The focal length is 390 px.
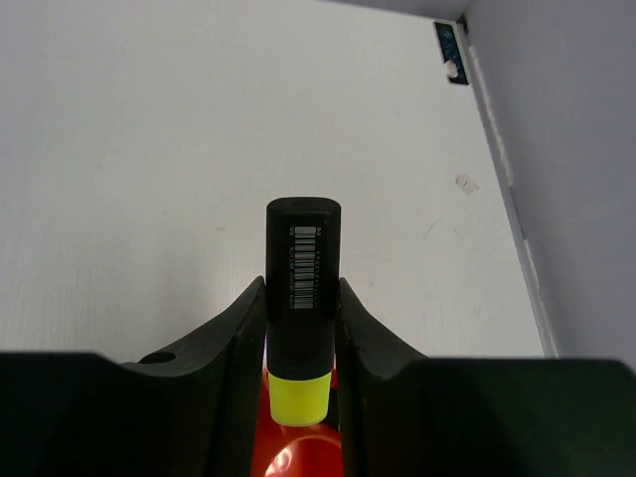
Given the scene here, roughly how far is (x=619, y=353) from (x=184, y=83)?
536mm

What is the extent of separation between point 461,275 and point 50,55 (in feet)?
1.61

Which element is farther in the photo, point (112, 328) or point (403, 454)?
point (112, 328)

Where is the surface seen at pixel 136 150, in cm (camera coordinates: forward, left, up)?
(38.2, 17.9, 9.3)

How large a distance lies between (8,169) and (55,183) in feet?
0.13

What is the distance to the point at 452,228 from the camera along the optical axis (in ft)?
1.51

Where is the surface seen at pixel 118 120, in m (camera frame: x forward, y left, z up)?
(0.386, 0.200, 0.124)

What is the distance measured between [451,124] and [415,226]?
0.544 ft

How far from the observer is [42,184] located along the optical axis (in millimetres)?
347

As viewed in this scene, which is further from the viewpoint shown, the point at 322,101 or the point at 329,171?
the point at 322,101

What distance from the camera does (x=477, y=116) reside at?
20.91 inches

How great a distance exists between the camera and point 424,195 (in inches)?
18.26

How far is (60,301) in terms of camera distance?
0.32 metres

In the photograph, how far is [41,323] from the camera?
314 mm

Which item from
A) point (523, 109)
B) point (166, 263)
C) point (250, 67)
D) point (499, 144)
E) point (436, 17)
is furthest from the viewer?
point (436, 17)

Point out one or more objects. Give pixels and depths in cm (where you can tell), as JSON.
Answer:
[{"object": "organiser", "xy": [303, 452]}, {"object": "yellow highlighter", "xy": [303, 328], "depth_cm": 14.3}]

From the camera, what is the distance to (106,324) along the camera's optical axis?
1.072 ft

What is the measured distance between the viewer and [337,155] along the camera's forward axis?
447 mm
